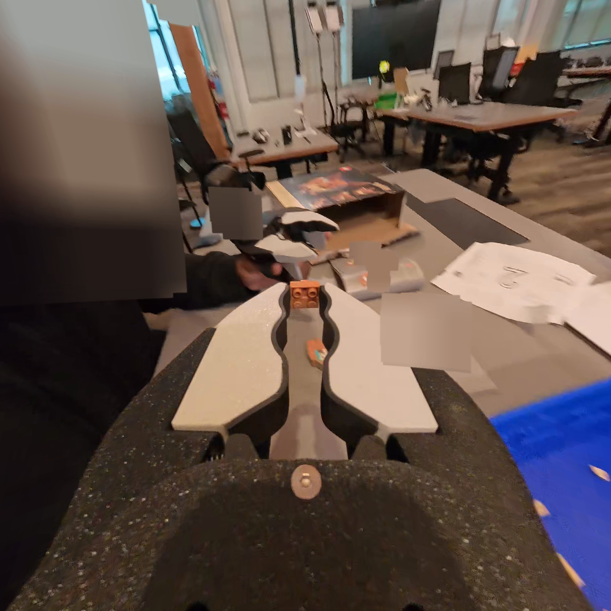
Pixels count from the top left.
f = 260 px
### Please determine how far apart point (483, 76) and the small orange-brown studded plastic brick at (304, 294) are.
6.320 metres.

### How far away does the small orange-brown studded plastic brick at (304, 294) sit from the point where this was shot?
0.140 metres.

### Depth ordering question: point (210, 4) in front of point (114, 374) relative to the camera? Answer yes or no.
No.

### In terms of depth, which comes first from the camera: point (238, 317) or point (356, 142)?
Point (238, 317).

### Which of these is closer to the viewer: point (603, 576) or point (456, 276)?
Point (603, 576).

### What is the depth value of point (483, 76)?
4.246 metres.

